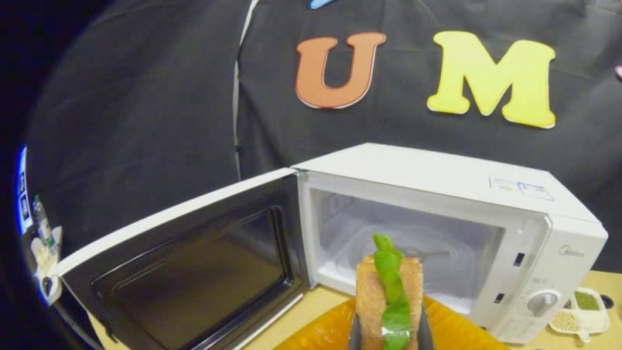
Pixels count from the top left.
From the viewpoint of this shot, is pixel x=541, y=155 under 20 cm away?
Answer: no
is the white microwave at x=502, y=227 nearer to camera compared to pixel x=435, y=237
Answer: yes
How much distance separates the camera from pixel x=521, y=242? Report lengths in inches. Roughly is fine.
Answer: 8
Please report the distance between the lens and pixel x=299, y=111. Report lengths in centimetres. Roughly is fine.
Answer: 82
